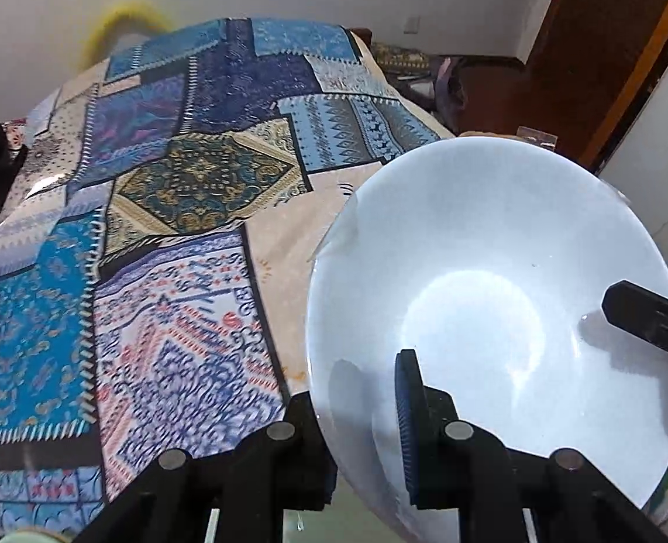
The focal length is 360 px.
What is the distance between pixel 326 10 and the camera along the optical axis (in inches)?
48.60

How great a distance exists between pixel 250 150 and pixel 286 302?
23.0 cm

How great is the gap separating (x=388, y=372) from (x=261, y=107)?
1.459 ft

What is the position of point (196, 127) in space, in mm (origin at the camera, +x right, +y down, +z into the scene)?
(-193, -194, 441)

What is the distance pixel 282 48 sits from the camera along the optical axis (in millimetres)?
535

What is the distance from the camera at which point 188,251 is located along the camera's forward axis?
11.69 inches

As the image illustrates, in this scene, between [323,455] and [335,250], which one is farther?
[335,250]

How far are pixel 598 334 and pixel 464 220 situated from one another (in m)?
0.080

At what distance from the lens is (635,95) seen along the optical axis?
0.739 meters

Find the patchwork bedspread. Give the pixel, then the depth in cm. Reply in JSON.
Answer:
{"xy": [148, 222], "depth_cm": 34.6}

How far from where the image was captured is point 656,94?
688 millimetres

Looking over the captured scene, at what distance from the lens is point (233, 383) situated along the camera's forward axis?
0.806 feet

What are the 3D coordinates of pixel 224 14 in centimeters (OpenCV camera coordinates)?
(-45.0, -97.9, 108.1)

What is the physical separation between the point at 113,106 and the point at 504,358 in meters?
0.674

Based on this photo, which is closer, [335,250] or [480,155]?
[335,250]

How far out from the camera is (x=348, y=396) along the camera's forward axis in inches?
3.64

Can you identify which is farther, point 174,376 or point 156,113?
point 156,113

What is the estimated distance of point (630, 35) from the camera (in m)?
0.977
